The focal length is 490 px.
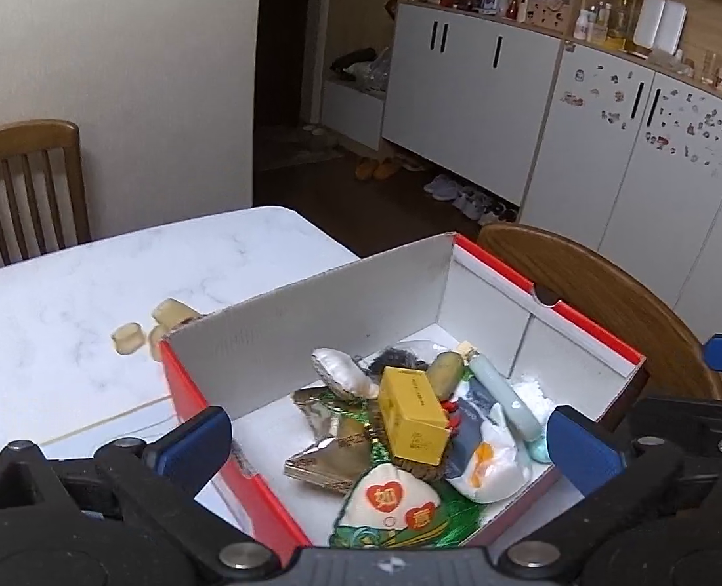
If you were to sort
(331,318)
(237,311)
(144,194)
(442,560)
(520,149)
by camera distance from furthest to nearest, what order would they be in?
1. (520,149)
2. (144,194)
3. (331,318)
4. (237,311)
5. (442,560)

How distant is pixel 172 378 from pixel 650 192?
6.001ft

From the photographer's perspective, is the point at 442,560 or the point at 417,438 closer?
the point at 442,560

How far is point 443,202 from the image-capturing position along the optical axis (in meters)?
2.54

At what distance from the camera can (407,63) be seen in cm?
239.2

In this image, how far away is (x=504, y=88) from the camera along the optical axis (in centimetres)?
199.2

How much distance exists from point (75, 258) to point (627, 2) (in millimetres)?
2204

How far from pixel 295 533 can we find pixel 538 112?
2055 millimetres

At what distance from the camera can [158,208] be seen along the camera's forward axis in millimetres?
1319

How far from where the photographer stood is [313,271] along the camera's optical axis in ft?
1.89

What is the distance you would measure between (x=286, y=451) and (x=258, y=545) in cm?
32.0

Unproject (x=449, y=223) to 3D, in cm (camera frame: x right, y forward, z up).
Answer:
(43.4, 237.6, 34.0)

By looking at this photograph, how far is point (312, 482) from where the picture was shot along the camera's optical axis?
1.067 feet

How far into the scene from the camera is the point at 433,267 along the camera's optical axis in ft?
1.50

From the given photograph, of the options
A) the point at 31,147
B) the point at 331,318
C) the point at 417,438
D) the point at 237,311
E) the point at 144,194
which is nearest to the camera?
the point at 417,438

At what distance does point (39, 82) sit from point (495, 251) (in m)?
1.09

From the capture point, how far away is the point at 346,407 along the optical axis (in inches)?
13.71

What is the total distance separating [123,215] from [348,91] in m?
1.98

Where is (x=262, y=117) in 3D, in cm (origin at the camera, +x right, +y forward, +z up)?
(-65.9, 305.4, 114.9)

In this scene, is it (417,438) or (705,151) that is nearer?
(417,438)

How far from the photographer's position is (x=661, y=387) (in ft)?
1.70

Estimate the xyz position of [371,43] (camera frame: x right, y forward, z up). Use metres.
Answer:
(0.051, 2.838, 1.580)
